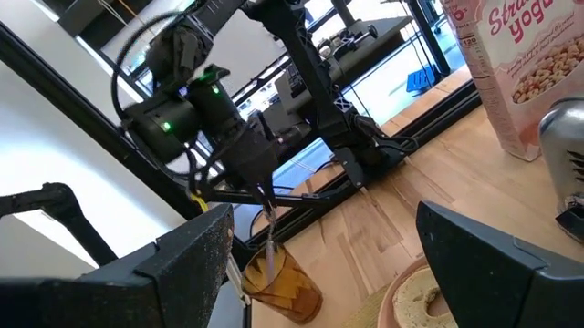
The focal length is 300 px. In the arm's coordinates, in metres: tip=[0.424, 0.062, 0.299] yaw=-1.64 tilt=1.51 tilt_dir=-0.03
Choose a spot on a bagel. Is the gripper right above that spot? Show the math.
Bagel: at (416, 292)
Spot straight below the gripper: below the picture
Error right in the picture ≈ -0.033 m
Error up in the picture ≈ 0.172 m
Picture right, in the arm's axes = (cos(yaw), sin(yaw)) = (cos(-1.64), sin(-1.64)) = (-0.069, -0.998)
Picture up, in the arm's axes = (-sin(yaw), cos(yaw)) = (0.998, -0.069)
Move = error right × picture right + error up × picture up = -0.033 × (-0.069, -0.998) + 0.172 × (0.998, -0.069) = (0.174, 0.021) m
Goal = tip + move = (0.424, 0.062) + (0.174, 0.021) = (0.598, 0.083) m
Length of the move = √(0.174² + 0.021²) = 0.175 m
Lined up (within 0.02 m)? 0.175 ≥ 0.02, so no
